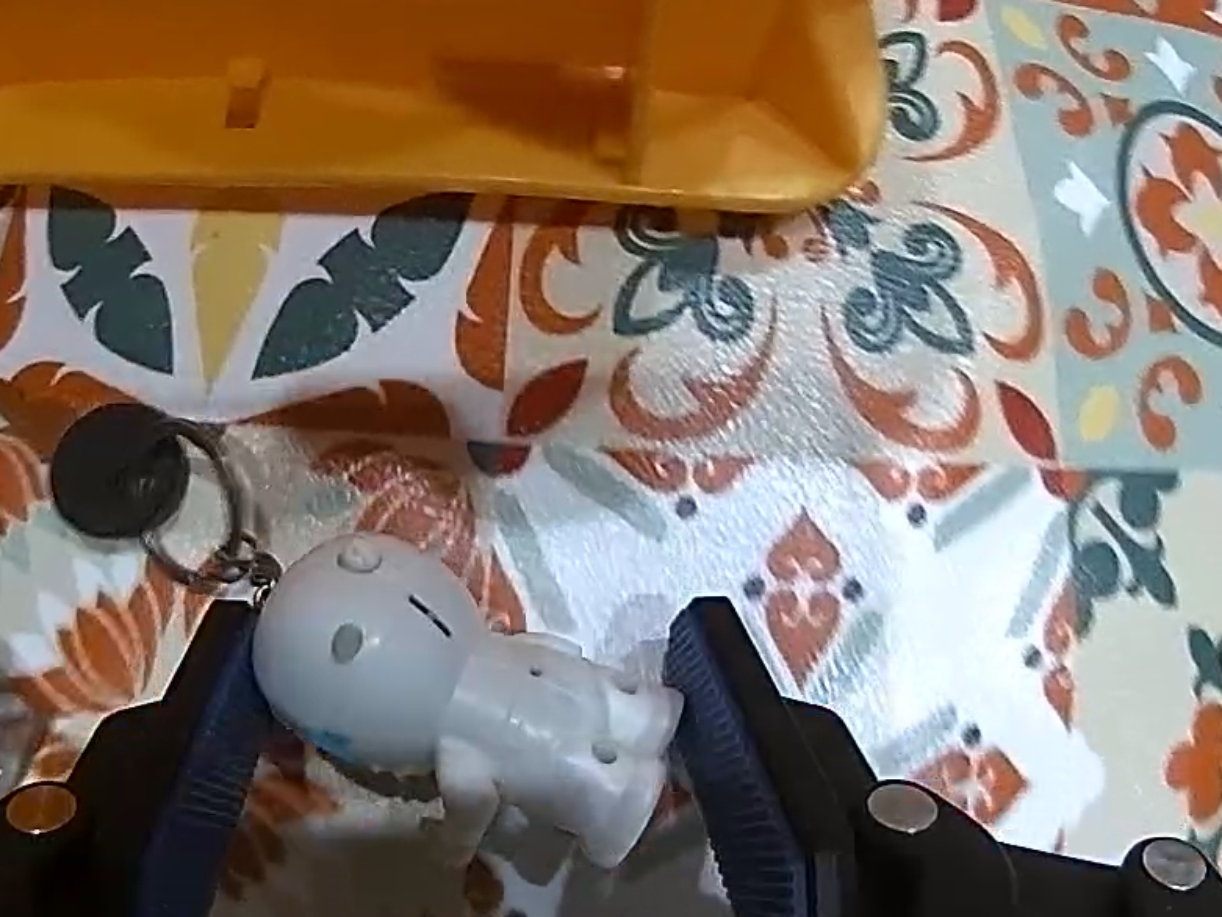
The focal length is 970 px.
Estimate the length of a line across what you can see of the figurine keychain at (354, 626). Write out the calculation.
Physical span ≈ 2.5 cm
Edges: (296, 731), (403, 541)
Span in pixels = √((403 - 296)² + (731 - 541)²) = 218 px
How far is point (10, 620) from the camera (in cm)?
13.9
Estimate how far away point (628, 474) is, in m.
0.14
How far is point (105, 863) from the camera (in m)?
0.07
